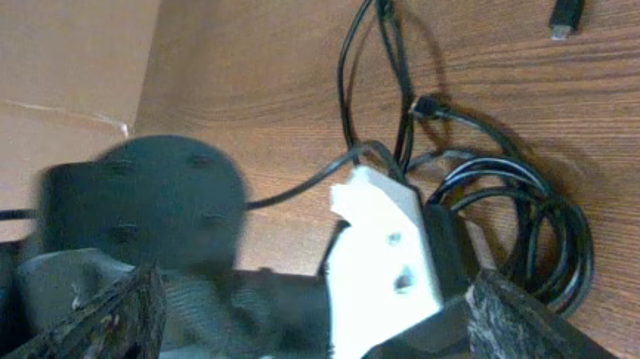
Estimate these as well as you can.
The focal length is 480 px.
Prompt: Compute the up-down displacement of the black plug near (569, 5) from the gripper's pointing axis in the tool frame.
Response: 1.2cm up

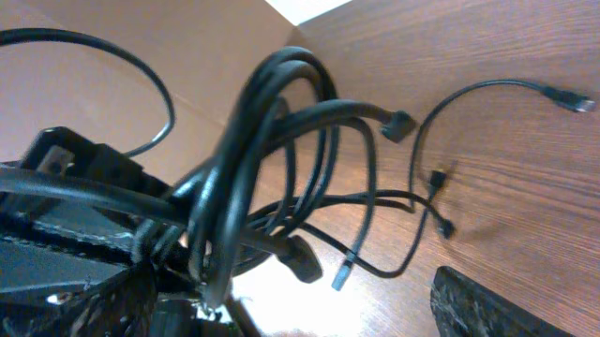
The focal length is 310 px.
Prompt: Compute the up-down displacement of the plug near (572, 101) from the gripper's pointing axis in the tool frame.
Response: 1.0cm up

